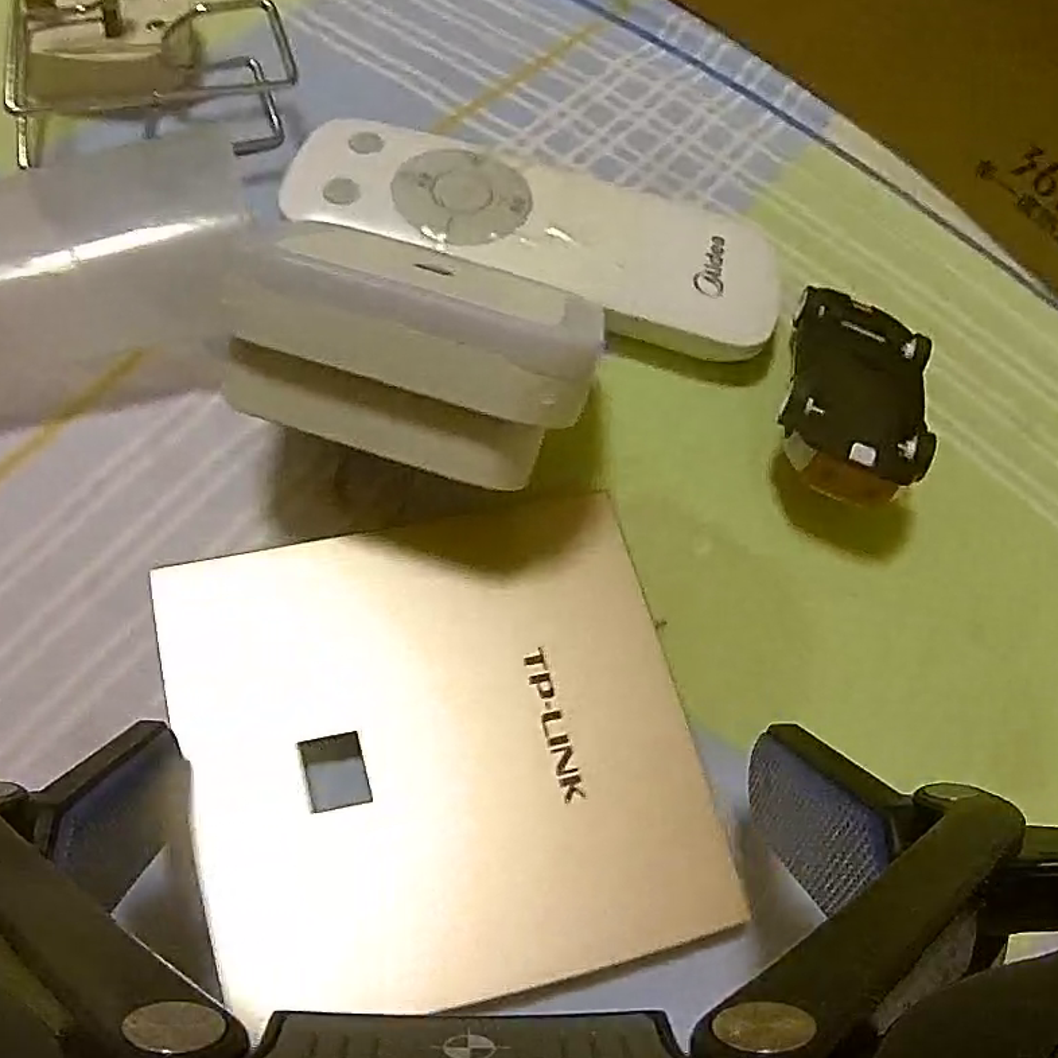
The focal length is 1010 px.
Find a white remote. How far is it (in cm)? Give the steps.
Location: (539, 226)
Opposite edges: (296, 156), (785, 310)
Size in the image = sqrt((785 - 296)**2 + (310 - 156)**2) = 513 px
True size ~ 11.6 cm
Depth = focal length * true size / size in the image = 1010 * 11.6 / 513 = 22.8 cm
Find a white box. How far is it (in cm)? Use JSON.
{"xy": [416, 360], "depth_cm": 14.9}
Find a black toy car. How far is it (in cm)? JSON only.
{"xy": [854, 397], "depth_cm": 19.4}
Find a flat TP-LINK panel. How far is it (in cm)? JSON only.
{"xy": [443, 761], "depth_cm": 16.1}
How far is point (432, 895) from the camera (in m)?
0.150
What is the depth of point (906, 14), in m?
0.231
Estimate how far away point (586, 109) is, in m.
0.261
